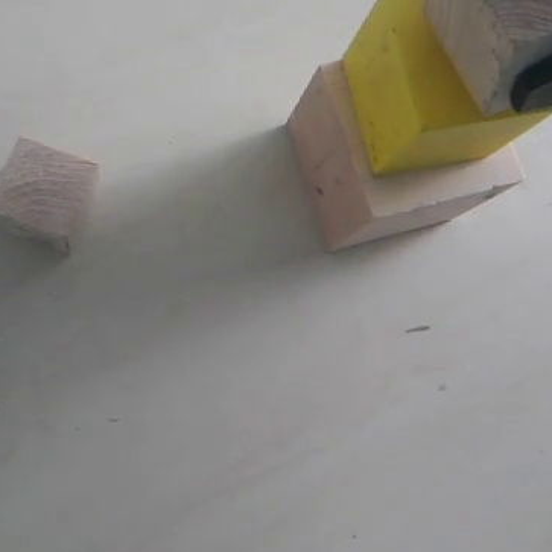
Question: After going 30 cm forward, am I still short of the tiny pale wood cube located at x=38, y=199? (Y/N)
Answer: N

Question: If you want to line up with the tiny pale wood cube located at x=38, y=199, is it a left or a right move?
Answer: Left, that's it.

